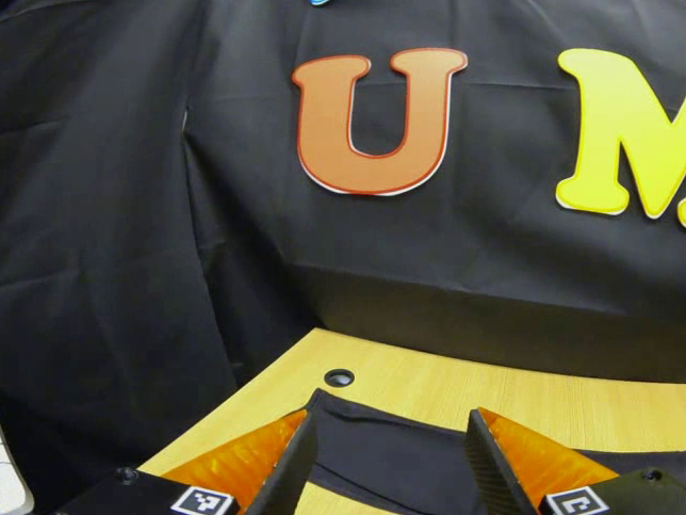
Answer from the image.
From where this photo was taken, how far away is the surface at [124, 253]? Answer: Somewhere near 665 mm.
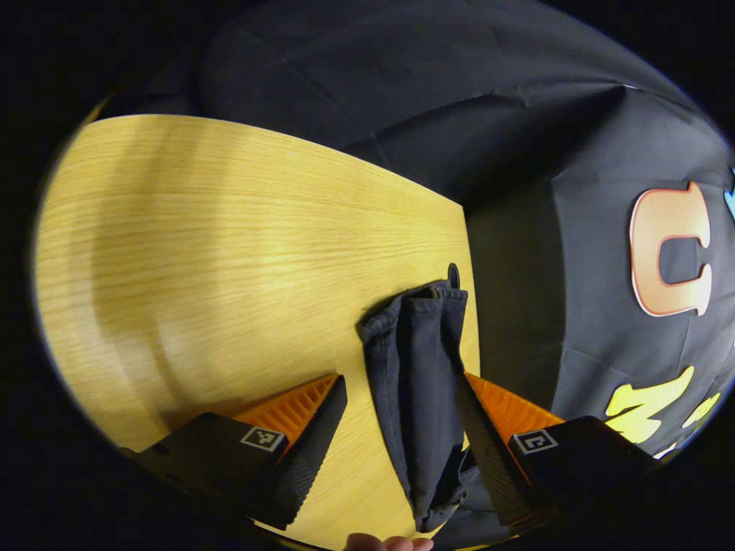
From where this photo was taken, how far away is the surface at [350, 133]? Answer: Somewhere near 470 mm.
